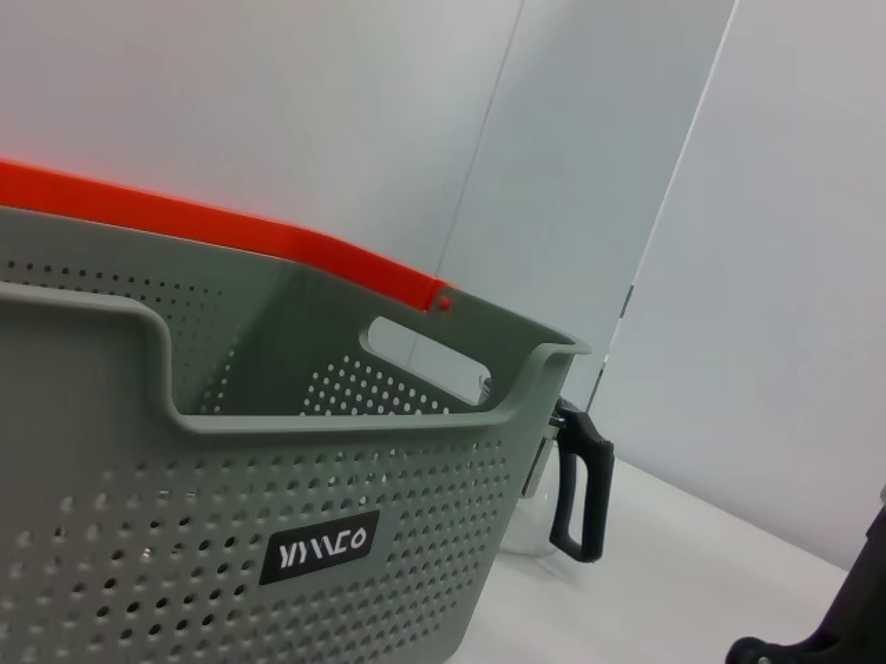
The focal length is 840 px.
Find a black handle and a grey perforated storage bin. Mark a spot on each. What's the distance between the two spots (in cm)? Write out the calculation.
Black handle: pixel (579, 439), depth ~ 62.4 cm
Grey perforated storage bin: pixel (195, 388), depth ~ 57.1 cm
Gap across the image ~ 27.2 cm
Depth gap = 62.4 - 57.1 = 5.3 cm
Distance = sqrt(gap across the image**2 + depth gap**2) = sqrt(27.2**2 + 5.3**2) = 27.7 cm
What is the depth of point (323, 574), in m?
0.34
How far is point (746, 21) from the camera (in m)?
0.97
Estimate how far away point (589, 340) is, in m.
1.01
